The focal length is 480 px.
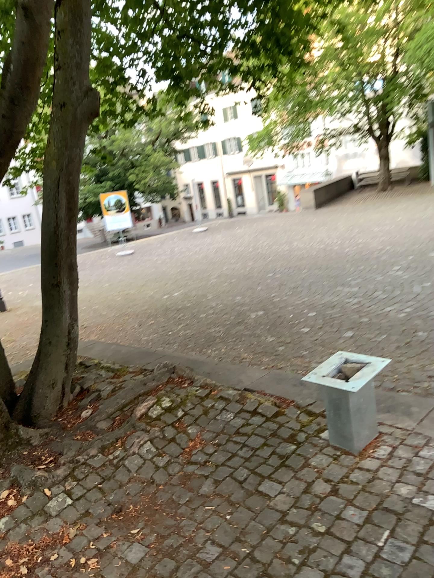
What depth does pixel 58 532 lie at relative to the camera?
223cm

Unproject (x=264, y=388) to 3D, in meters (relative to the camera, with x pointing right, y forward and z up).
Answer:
(0.32, 3.30, -0.69)

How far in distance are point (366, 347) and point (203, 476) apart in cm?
234

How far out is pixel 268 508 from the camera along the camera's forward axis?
2139 millimetres

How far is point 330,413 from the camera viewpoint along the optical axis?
8.12ft

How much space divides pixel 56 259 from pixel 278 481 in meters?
2.00

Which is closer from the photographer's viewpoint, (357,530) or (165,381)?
(357,530)

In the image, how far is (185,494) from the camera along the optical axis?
234 cm

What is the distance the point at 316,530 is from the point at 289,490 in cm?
27

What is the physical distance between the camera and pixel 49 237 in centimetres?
322

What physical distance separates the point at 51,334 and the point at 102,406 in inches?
23.6

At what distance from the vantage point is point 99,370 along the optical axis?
385 centimetres

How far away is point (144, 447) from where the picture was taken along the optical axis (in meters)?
2.72

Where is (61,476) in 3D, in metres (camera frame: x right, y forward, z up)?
(-0.83, 2.56, -1.01)

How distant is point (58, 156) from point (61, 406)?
1690mm

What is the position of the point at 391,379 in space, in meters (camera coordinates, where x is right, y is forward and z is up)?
(1.27, 3.54, -0.68)

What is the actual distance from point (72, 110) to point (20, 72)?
114 cm

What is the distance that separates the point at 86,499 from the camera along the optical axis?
2404mm

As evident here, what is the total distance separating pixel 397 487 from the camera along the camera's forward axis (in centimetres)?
213
